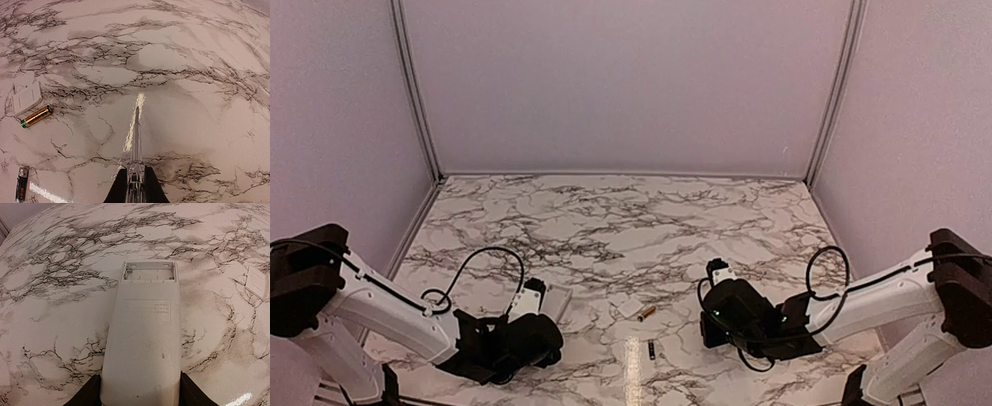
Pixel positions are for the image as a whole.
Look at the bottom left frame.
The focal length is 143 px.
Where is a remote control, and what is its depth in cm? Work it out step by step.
Location: (145, 330)
Endpoints: (108, 332), (180, 334)
Size in the image = sqrt((180 - 108)^2 + (334 - 332)^2) = 72 px
Actual size: about 5.1 cm
Depth = focal length * actual size / size in the image = 143 * 5.1 / 72 = 10.1 cm
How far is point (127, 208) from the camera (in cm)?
24.7
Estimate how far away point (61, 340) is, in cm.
13.3
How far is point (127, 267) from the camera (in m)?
0.137
